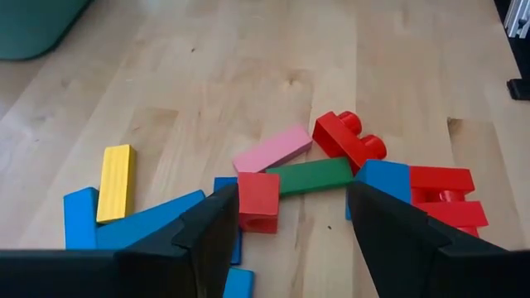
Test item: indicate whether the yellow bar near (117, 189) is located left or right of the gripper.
The answer is left.

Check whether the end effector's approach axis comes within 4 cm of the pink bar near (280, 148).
yes

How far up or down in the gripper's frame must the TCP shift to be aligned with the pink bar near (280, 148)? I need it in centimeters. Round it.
For the arm to point straight at the pink bar near (280, 148), its up/down shift in gripper coordinates is 3 cm down.

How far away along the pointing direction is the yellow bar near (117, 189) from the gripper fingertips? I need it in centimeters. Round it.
Roughly 11 cm.

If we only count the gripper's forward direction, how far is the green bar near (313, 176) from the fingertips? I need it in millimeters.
117 mm more.

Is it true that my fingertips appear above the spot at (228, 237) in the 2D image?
Yes.

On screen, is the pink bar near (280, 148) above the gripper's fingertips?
Yes.

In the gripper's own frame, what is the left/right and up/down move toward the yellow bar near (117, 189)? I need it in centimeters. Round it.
It's 14 cm to the left and 6 cm down in the gripper's frame.

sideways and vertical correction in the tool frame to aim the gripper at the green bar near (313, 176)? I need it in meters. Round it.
Aligning the claw with the green bar near (313, 176) in the gripper frame takes 0.03 m to the right and 0.04 m down.

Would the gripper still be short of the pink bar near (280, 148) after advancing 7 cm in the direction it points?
yes

